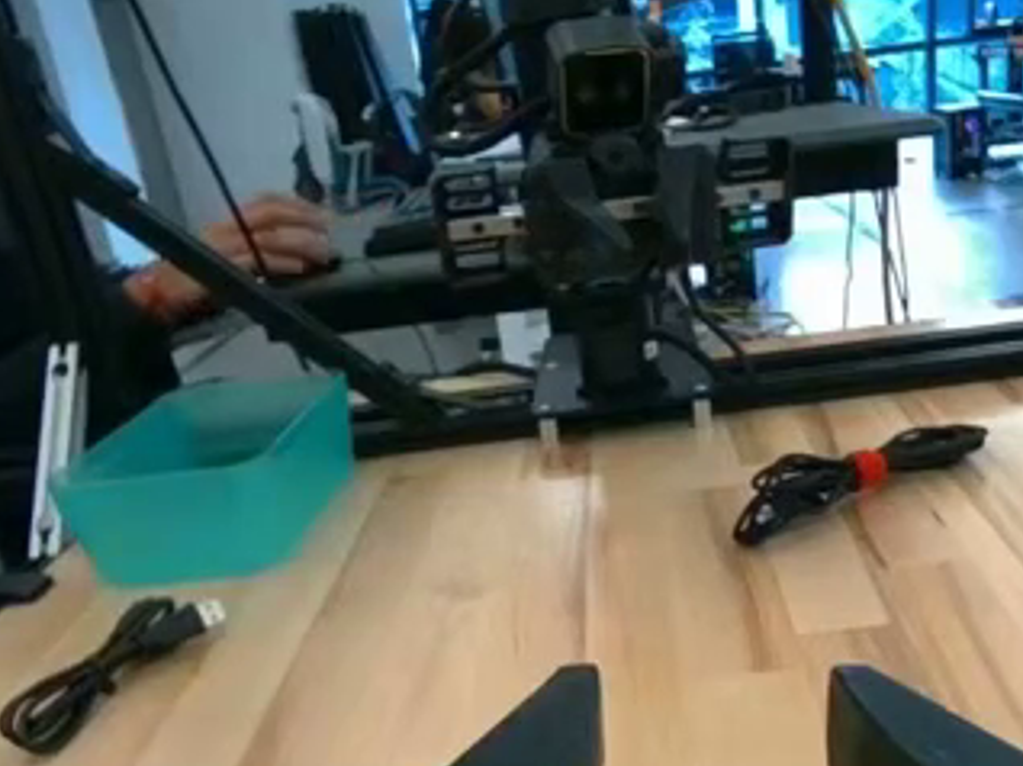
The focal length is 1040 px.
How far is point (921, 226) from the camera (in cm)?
519.3
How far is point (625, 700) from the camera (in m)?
0.429
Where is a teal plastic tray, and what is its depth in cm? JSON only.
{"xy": [197, 497], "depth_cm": 55.5}
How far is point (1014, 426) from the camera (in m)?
0.652
